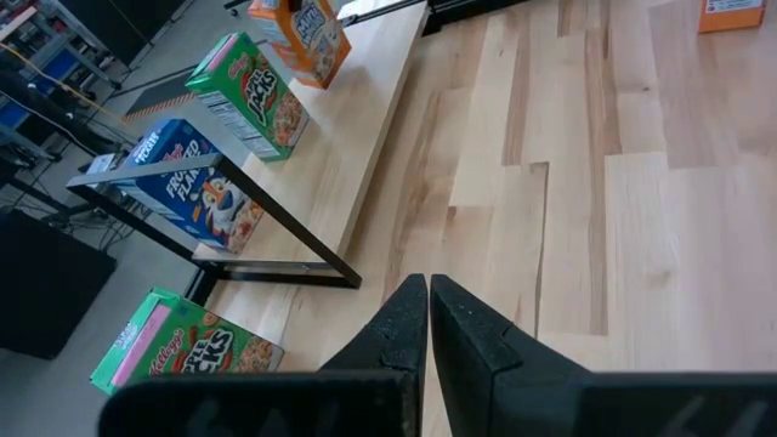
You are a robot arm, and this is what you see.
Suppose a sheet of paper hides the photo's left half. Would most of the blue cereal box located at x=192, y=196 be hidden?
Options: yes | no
yes
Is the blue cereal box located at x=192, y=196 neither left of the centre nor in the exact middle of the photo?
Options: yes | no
no
